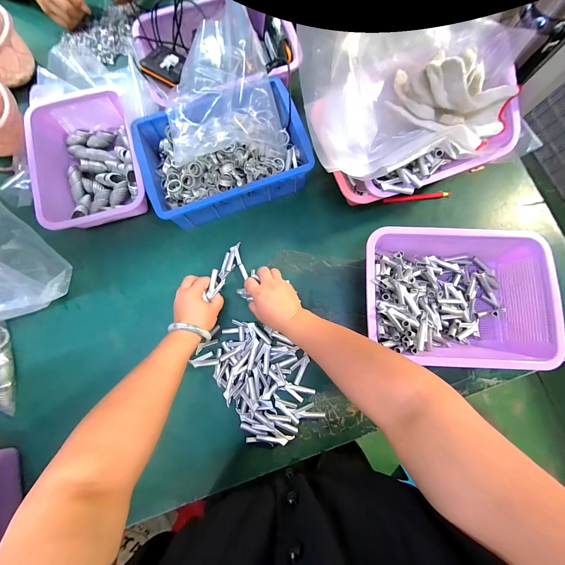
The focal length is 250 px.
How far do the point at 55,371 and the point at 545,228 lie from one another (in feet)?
3.183

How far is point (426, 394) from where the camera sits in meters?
0.240

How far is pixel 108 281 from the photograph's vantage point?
0.491m

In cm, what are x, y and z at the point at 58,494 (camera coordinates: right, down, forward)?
(-19.3, 18.2, 21.6)

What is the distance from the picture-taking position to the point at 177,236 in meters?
0.508

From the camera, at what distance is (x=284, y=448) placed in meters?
0.434

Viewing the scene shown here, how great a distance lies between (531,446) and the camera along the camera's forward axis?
108.3 centimetres

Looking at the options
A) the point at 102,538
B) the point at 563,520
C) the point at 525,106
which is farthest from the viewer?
the point at 525,106

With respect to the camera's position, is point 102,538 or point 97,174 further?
point 97,174

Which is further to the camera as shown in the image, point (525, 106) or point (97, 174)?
point (97, 174)

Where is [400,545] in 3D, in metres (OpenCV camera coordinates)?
(0.077, 0.172, 0.165)

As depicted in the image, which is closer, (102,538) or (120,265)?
(102,538)

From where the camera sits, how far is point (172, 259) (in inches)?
19.79

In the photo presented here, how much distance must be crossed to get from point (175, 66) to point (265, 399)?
0.651 meters

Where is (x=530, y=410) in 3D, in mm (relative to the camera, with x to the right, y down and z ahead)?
(1068, 551, 1082)

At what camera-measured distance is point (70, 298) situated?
48.2 cm

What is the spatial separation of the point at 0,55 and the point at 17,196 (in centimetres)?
26.9

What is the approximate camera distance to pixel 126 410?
0.279 metres

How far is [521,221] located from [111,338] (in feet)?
2.698

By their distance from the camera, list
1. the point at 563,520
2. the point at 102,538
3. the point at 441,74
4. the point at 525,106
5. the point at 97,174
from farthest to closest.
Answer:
1. the point at 97,174
2. the point at 525,106
3. the point at 441,74
4. the point at 102,538
5. the point at 563,520

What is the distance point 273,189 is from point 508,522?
1.599 ft

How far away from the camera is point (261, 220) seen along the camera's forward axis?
519 mm

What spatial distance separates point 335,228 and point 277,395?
0.338 metres
